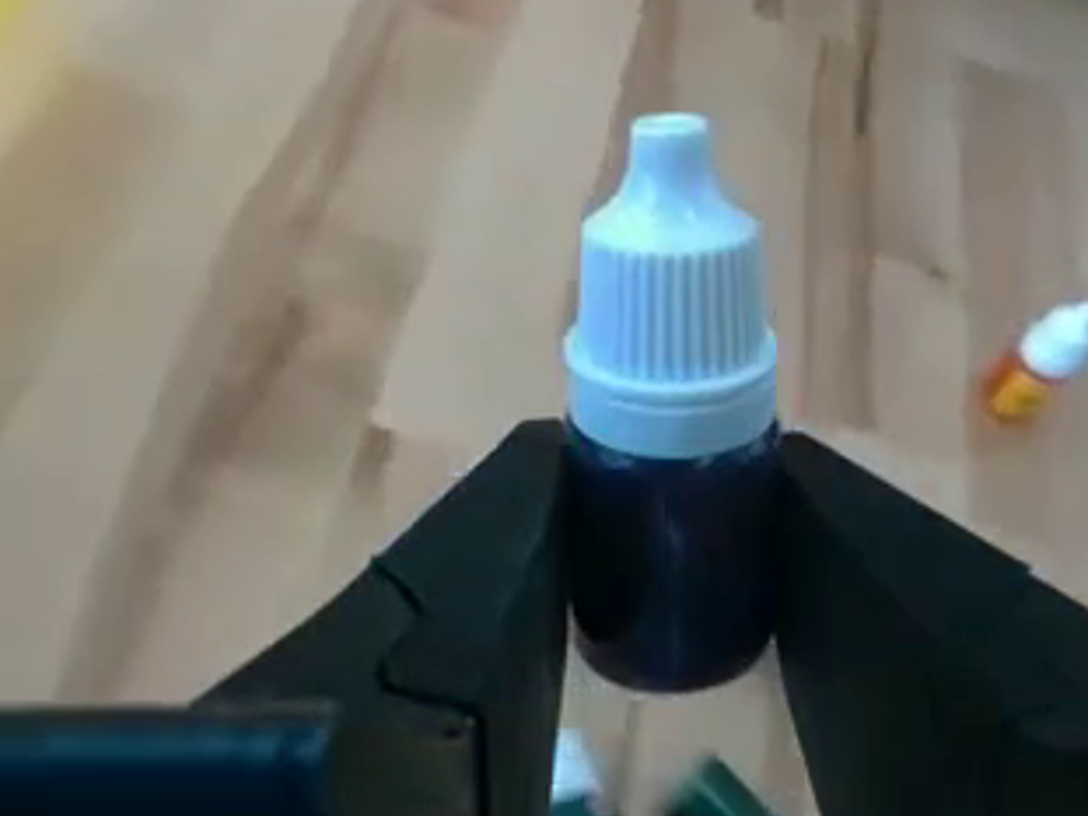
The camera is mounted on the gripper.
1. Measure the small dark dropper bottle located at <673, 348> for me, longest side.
The object referred to as the small dark dropper bottle located at <673, 348> is roughly 4.6 centimeters long.
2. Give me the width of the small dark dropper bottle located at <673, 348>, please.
The true width of the small dark dropper bottle located at <673, 348> is 1.6 centimeters.
